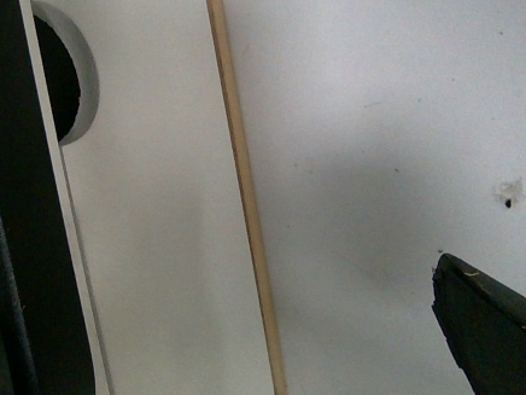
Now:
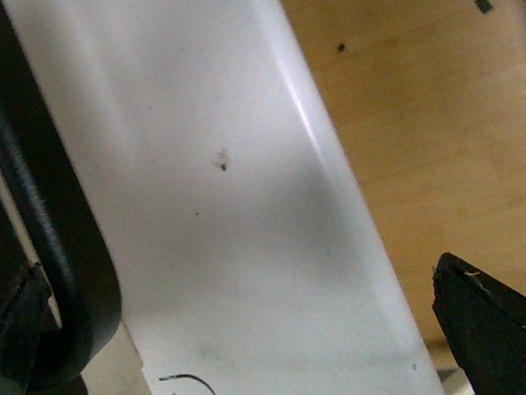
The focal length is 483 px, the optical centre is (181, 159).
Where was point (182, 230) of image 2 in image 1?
[410, 266]
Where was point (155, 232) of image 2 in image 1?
[366, 258]
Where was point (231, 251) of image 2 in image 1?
hidden
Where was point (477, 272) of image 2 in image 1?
on the gripper
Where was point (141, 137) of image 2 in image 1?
[390, 136]
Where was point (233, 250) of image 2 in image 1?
hidden
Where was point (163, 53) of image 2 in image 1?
[467, 35]
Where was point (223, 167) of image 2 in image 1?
[509, 203]
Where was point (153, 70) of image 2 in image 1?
[442, 54]
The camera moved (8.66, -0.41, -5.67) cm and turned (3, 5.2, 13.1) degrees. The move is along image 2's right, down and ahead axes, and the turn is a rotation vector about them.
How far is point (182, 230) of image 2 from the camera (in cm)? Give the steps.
Same point in image 1: (410, 266)
Lens distortion: small
Corrected for the turn = (410, 266) rotated by (-3, -5.2, -13.1) degrees = (381, 239)
Disparity in x = 381 - 182 = 199 px
Pixels from centre = 381 - 181 = 200 px
Depth = (focal length * move right - pixels from centre * move ahead) / disparity = (483 * 8.66 - 200 * (-5.67)) / 199 = (4182.78 - (-1134)) / 199 = 5316.78 / 199 = 26.7 cm
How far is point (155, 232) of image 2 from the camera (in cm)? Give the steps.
Same point in image 1: (366, 258)
Lens distortion: small
Corrected for the turn = (366, 258) rotated by (-3, -5.2, -13.1) degrees = (339, 242)
Disparity in x = 339 - 155 = 184 px
Pixels from centre = 339 - 181 = 158 px
Depth = (focal length * move right - pixels from centre * move ahead) / disparity = (483 * 8.66 - 158 * (-5.67)) / 184 = (4182.78 - (-895.86)) / 184 = 5078.64 / 184 = 27.6 cm
